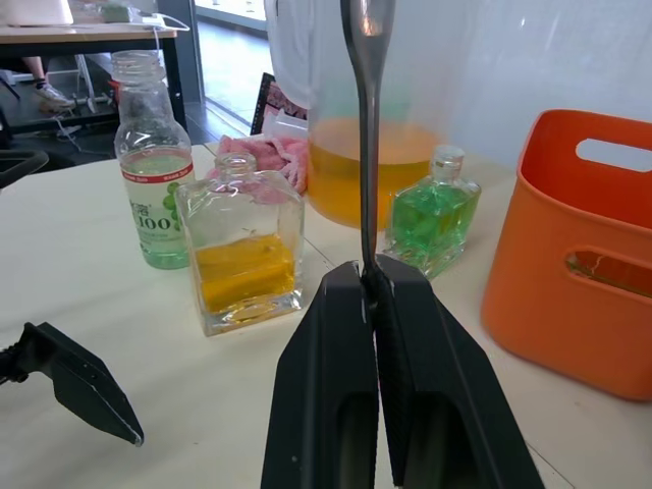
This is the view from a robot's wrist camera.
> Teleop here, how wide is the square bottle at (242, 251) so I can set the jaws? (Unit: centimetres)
around 9.0 cm
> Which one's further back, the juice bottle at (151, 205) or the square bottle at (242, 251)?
the juice bottle
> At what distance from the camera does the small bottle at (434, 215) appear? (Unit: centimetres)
around 38.5 cm
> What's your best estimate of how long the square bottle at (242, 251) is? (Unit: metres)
around 0.148 m
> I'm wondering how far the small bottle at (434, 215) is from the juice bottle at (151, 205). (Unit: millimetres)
around 267 mm
